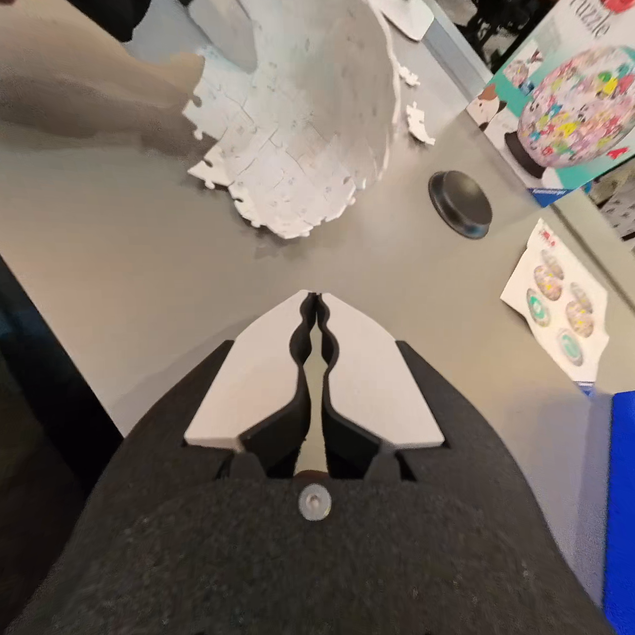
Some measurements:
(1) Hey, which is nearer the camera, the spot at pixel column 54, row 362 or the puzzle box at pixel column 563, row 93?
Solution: spot at pixel column 54, row 362
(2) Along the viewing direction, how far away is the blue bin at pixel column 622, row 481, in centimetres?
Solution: 24.0
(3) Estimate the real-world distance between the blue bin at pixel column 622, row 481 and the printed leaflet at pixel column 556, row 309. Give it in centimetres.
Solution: 17.4
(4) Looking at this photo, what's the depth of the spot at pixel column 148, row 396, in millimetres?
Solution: 130
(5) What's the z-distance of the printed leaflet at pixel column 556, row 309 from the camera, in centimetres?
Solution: 31.5
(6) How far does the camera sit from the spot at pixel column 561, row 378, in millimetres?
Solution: 274
